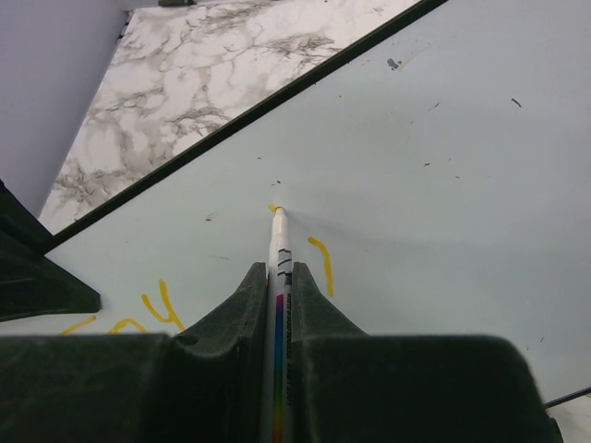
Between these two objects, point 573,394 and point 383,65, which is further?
point 573,394

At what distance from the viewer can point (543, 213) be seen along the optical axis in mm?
185

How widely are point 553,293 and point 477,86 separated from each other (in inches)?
5.37

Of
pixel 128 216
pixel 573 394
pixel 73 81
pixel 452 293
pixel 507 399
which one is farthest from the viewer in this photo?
pixel 73 81

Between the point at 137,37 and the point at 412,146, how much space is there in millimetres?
669

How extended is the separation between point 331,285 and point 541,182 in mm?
119

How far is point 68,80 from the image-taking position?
659mm

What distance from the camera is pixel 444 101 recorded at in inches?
6.24

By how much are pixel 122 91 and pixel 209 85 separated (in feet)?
0.621

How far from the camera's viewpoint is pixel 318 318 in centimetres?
9.1

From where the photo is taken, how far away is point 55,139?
66.0 centimetres

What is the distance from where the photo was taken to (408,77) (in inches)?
6.03

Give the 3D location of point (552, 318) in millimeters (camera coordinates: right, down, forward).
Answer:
(158, 59, 222)

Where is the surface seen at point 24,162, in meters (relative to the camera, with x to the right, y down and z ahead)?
(-0.476, -0.106, 0.624)

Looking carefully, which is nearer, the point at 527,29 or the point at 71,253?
the point at 527,29

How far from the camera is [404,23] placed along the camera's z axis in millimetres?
145

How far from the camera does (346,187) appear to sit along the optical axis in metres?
0.177

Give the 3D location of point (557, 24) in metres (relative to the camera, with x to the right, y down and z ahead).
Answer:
(0.104, -0.080, 0.144)

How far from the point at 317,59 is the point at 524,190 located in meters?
0.374

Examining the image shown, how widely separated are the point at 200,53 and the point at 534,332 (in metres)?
0.573

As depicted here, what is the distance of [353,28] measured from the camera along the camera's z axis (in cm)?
47.2

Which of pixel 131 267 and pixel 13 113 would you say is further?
pixel 13 113

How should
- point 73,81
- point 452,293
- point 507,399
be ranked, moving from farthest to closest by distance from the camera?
1. point 73,81
2. point 452,293
3. point 507,399
